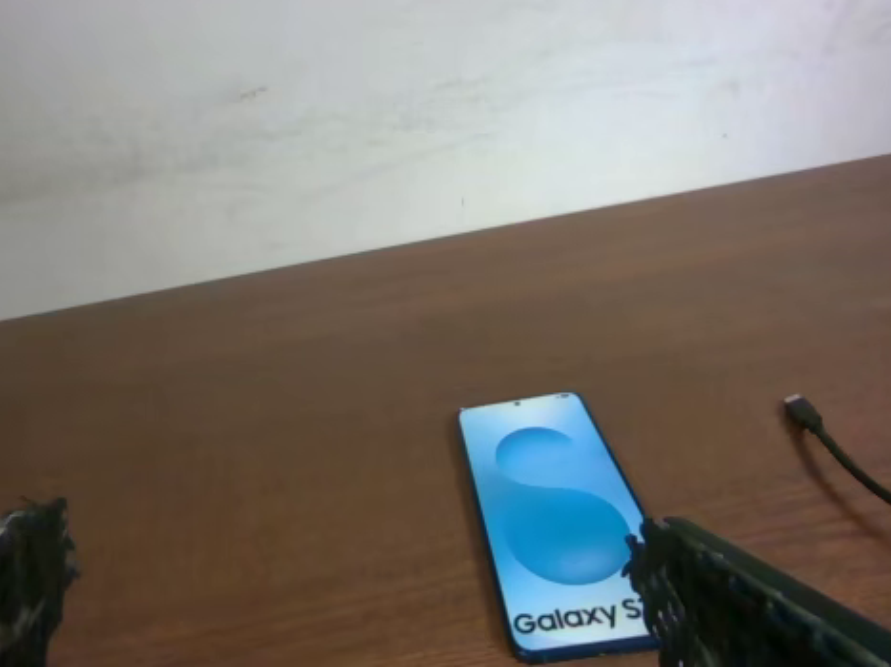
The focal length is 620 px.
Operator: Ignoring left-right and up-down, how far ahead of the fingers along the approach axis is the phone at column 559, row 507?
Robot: ~16.3cm
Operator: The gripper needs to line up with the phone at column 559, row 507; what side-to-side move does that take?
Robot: 9.7cm to the right
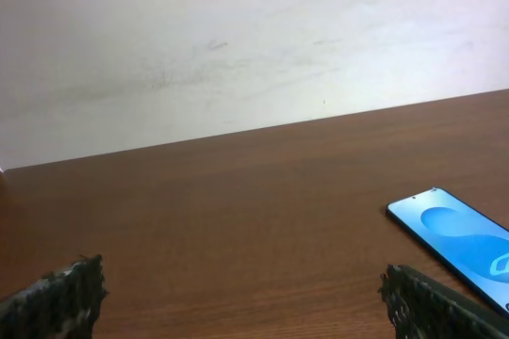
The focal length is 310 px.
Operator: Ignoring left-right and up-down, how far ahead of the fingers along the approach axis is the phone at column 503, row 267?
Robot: ~12.7cm
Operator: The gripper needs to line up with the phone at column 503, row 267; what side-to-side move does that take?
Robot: 21.9cm to the right
